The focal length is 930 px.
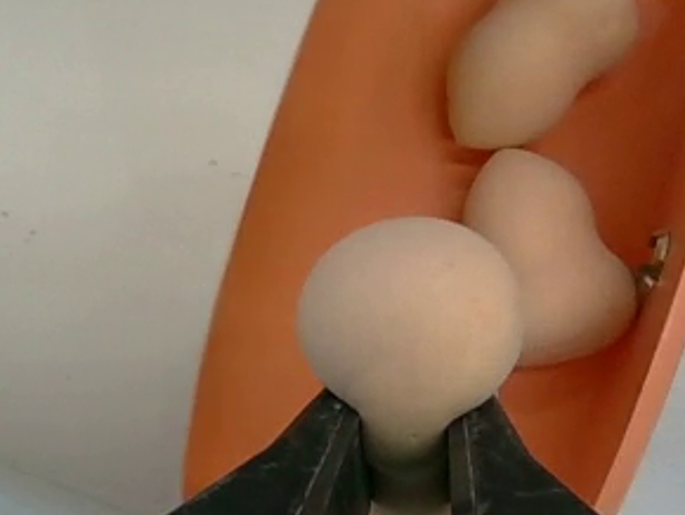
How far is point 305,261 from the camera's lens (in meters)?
0.250

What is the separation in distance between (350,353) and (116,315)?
0.074 m

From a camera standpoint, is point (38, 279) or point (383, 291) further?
point (38, 279)

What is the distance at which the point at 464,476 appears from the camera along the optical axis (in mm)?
99

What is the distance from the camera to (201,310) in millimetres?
184

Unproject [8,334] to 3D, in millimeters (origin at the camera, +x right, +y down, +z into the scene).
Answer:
(-67, 16, 196)

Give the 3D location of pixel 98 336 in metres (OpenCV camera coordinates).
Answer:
(-0.048, 0.016, 0.190)

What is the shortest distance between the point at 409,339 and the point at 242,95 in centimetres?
7.4

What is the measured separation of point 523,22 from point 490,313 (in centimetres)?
11.9

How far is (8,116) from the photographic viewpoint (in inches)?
7.40

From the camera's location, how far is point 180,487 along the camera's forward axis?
20.3cm

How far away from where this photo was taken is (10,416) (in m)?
0.206

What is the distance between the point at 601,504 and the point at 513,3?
0.125 meters

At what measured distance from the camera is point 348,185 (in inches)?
9.99

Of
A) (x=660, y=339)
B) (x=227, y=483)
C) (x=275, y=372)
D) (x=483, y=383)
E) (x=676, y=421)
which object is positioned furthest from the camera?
(x=676, y=421)

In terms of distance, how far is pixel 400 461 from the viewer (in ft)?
0.434

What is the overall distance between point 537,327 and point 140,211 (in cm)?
9.5

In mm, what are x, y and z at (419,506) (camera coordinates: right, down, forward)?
(12, 38, 141)

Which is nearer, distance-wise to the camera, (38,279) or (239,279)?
(38,279)

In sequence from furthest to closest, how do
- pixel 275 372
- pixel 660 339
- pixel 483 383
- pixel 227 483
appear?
pixel 275 372 > pixel 660 339 > pixel 483 383 > pixel 227 483

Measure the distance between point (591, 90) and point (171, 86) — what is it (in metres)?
0.119

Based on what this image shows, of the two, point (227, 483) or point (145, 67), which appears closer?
point (227, 483)

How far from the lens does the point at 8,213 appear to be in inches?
7.46
